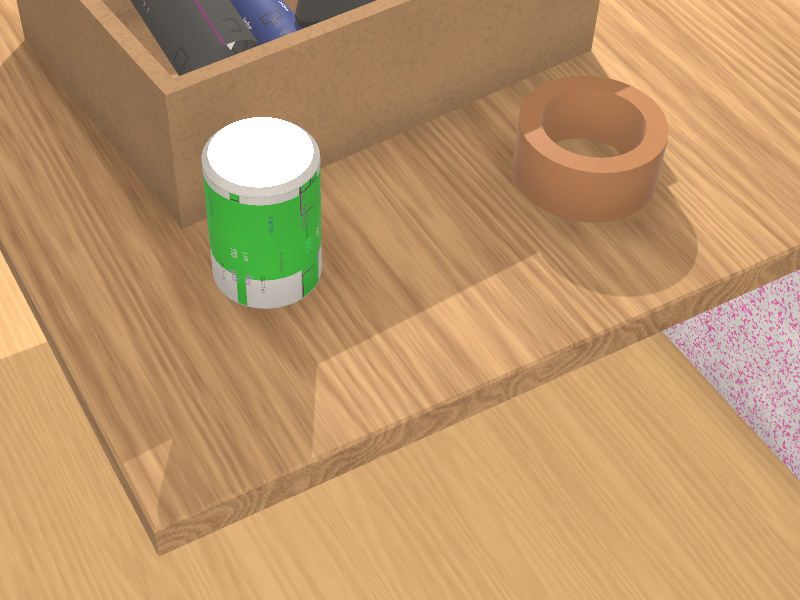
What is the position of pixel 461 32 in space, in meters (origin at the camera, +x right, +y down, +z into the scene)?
(0.045, -0.197, 0.985)

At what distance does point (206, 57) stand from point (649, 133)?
320mm

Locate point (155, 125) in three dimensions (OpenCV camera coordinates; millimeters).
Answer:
(-164, -117, 895)

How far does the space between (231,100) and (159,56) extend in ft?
0.668

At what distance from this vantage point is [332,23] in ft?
2.985

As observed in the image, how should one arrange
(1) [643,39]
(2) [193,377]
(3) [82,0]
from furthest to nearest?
(1) [643,39], (3) [82,0], (2) [193,377]

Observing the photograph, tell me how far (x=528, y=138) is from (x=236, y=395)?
28.0 cm

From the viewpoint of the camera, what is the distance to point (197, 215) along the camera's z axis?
0.942 meters

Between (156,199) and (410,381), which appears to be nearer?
(410,381)

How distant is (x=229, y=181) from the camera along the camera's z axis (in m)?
0.815

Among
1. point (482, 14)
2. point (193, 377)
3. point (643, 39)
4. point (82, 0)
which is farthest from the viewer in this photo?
point (643, 39)

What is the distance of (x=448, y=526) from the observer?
1525 mm

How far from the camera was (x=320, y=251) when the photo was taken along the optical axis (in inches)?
35.16

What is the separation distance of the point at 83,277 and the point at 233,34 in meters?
0.205

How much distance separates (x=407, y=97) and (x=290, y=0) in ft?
0.623

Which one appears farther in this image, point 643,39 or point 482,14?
point 643,39

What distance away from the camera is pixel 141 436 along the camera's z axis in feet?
2.689

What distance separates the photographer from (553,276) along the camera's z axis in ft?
3.026

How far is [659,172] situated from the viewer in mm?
972

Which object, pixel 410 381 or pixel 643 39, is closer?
pixel 410 381

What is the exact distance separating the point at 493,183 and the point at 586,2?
181 millimetres

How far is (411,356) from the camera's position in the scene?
2.854ft

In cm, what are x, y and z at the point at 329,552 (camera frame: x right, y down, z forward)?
(-7.9, 28.3, 149.7)
